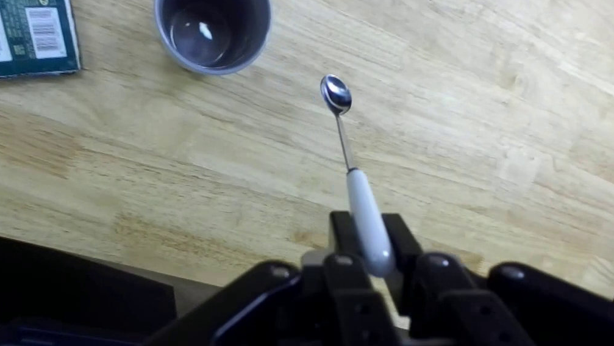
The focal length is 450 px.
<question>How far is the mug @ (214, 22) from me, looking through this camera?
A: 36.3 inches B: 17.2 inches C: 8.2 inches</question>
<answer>B</answer>
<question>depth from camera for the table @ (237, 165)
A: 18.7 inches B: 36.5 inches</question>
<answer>A</answer>
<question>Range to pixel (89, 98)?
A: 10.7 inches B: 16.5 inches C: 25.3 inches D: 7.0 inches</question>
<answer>B</answer>
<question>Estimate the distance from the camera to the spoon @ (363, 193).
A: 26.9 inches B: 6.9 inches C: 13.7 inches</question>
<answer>B</answer>
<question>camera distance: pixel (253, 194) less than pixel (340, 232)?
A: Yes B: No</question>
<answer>B</answer>
